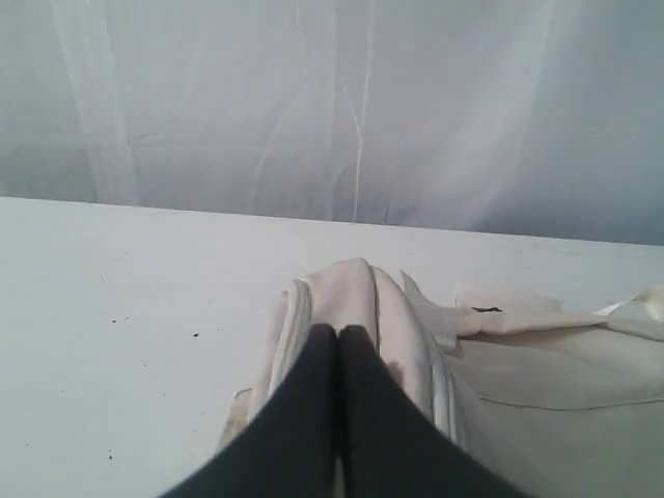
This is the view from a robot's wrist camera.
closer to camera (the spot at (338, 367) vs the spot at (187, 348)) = The spot at (338, 367)
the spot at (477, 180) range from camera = 738 mm
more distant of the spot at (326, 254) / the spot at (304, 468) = The spot at (326, 254)
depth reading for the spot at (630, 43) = 639 mm
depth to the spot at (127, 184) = 723 mm
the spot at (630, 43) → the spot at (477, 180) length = 246 mm
